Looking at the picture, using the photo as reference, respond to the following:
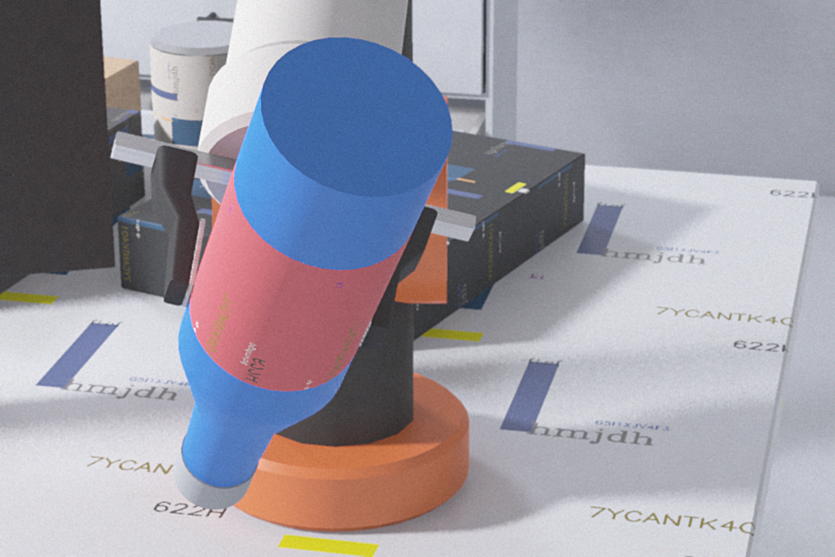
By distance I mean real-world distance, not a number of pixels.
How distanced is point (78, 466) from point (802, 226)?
1.840 ft

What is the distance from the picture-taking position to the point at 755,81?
4.306 metres

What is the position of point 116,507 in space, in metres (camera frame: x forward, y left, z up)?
(1.184, 0.153, -0.117)

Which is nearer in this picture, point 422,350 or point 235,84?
point 235,84

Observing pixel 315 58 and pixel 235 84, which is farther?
pixel 235 84

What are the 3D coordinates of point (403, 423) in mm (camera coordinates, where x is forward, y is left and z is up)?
(1186, 7, -74)

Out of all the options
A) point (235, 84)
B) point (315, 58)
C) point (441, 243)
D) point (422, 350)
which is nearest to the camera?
point (315, 58)

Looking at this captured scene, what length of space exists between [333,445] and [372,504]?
0.038 metres

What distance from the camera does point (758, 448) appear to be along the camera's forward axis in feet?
4.085

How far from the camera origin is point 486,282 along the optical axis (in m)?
1.449

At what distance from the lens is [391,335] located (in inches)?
45.65

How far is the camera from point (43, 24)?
4.021ft

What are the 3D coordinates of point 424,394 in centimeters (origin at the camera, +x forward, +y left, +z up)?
(122.6, -0.3, -6.1)

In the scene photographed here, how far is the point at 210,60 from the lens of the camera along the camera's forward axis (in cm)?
155.9

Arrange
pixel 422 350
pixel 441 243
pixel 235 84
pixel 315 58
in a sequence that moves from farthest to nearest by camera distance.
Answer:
pixel 422 350
pixel 441 243
pixel 235 84
pixel 315 58

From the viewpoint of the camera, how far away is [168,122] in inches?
62.36

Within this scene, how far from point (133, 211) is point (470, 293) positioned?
215 mm

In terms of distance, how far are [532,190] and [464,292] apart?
99mm

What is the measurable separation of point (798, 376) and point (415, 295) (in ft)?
8.338

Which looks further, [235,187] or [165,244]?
[165,244]

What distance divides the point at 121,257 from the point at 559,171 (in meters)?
0.290

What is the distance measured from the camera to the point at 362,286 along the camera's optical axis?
0.736 meters

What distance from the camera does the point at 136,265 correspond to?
4.735ft
